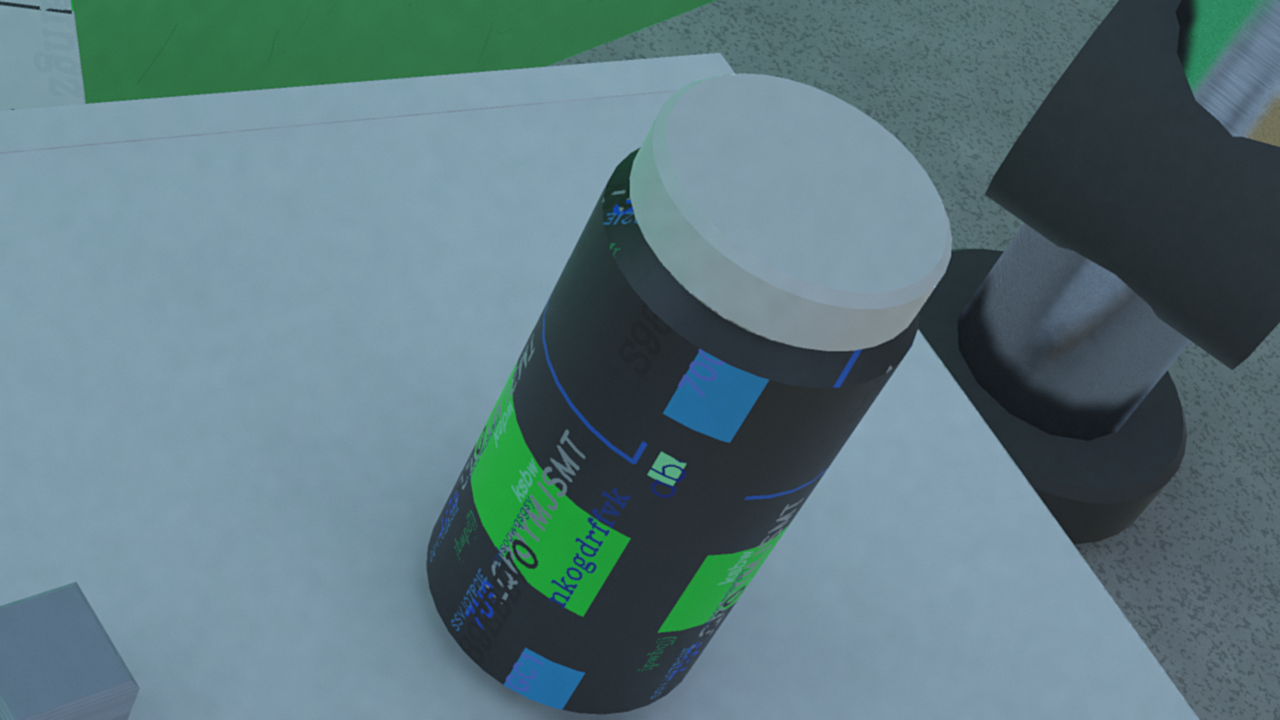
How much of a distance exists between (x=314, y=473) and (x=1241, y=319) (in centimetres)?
42.2

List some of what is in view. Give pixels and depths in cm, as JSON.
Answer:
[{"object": "jar", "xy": [685, 389], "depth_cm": 38.3}]

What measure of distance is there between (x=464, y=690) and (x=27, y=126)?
0.572ft

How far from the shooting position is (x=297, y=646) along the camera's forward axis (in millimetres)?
442

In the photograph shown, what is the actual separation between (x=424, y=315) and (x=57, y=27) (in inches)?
6.18

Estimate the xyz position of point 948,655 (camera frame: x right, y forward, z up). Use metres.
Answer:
(0.072, 0.509, -0.069)

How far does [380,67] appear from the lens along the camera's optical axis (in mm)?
1370

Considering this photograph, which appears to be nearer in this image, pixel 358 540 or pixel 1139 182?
pixel 358 540

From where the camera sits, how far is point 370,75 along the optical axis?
4.487 ft

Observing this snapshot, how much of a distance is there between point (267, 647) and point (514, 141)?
0.183m

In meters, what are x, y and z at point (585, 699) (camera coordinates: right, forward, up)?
(-0.011, 0.446, -0.070)

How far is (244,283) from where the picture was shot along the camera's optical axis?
0.504 m

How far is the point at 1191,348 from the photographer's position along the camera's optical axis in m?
1.000

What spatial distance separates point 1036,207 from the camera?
31.64 inches

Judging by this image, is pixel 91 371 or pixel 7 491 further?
pixel 91 371

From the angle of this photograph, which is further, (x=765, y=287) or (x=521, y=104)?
(x=521, y=104)

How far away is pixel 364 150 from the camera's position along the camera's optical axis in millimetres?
550

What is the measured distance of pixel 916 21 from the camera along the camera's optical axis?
110.0 cm
